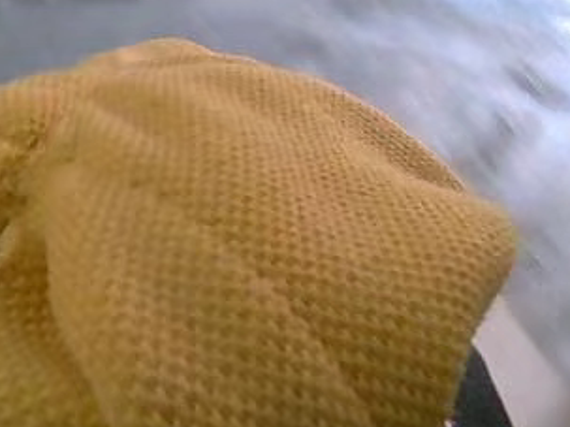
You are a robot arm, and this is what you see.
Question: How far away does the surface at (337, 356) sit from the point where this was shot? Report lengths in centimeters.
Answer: 6 cm

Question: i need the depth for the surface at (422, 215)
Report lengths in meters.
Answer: 0.07 m

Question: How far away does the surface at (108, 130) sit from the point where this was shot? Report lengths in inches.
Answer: 3 in

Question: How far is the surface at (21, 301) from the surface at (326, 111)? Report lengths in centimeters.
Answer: 3 cm

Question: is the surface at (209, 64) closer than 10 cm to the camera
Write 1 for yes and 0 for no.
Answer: 1

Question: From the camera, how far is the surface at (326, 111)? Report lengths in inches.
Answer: 3 in

